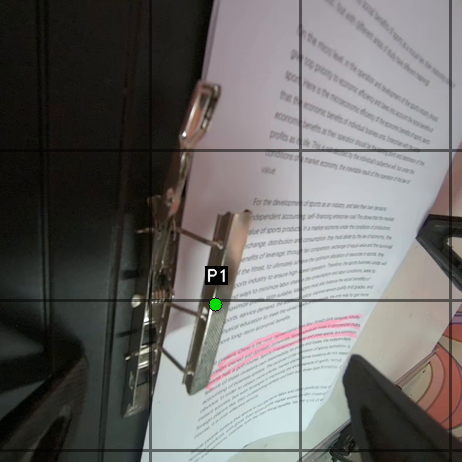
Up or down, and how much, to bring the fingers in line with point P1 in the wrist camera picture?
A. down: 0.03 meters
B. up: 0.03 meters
B.
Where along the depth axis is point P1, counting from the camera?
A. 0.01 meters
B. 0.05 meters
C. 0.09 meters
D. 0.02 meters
C.
